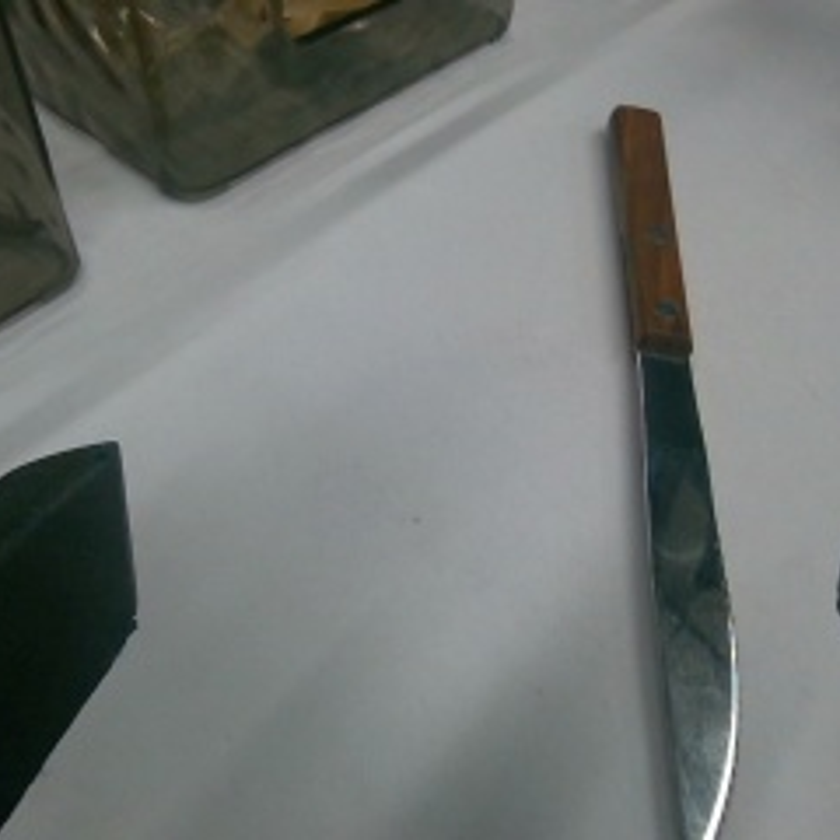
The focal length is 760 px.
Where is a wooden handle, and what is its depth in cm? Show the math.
Position in the image: (642, 169)
Endpoints: (619, 235), (675, 228)
Size in pixels = sqrt((675 - 619)^2 + (235 - 228)^2) = 56 px
Real size: about 1.6 cm
Distance = focal length * real size / size in pixels = 760 * 1.6 / 56 = 21.7 cm
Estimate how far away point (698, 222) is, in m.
0.219
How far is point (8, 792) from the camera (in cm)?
6.7
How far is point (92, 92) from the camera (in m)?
0.198
